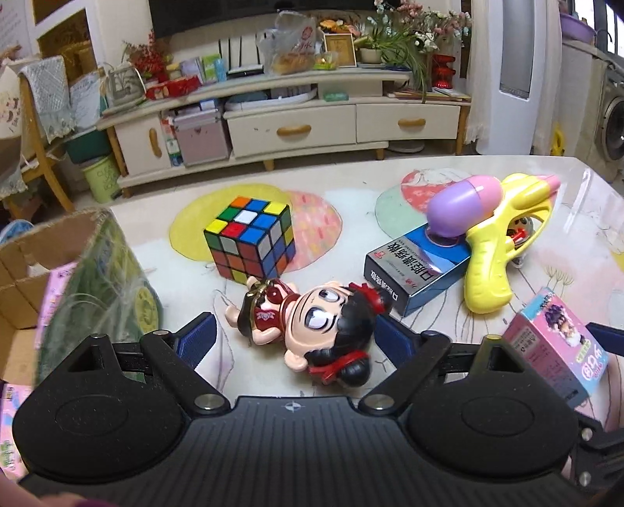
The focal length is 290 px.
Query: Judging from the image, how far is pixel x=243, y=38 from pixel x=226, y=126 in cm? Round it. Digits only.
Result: 48
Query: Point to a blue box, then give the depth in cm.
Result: x=417, y=269, 19 centimeters
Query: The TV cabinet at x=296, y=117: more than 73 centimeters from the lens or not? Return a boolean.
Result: True
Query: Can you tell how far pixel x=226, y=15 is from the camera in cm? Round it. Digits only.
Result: 93
